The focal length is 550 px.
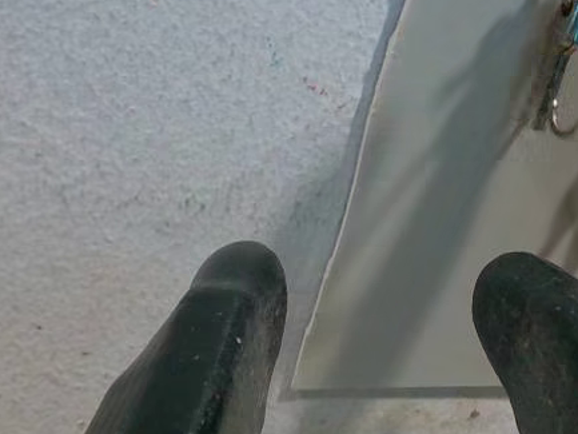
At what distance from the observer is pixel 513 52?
0.508 feet

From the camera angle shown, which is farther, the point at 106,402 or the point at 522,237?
the point at 522,237

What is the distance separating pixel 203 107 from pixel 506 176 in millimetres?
99

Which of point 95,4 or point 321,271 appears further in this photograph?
point 321,271

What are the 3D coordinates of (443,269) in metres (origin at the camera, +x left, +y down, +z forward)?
(-0.054, 0.018, 0.185)

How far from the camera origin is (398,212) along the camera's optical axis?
0.562ft

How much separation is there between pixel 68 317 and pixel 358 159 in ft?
0.317

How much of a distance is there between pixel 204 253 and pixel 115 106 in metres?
0.049

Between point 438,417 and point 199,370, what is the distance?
18.6 centimetres

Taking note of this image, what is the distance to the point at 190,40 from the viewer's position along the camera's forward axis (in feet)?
0.452

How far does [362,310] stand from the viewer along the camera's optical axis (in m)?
0.186

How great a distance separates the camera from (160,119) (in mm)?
144

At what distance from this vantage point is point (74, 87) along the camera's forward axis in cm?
13.7

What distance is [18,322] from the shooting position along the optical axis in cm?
16.1

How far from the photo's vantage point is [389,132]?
159 mm

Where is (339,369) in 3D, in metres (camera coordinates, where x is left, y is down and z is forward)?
(-0.019, 0.056, 0.196)

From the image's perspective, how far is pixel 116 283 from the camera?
162 mm

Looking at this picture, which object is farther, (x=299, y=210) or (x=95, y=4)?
(x=299, y=210)

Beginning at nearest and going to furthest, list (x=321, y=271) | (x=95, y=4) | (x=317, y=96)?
(x=95, y=4), (x=317, y=96), (x=321, y=271)

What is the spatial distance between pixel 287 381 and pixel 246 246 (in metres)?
0.103

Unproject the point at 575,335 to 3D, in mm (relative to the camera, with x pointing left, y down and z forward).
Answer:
(-38, 16, 67)

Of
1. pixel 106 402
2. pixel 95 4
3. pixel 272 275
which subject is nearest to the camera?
pixel 106 402
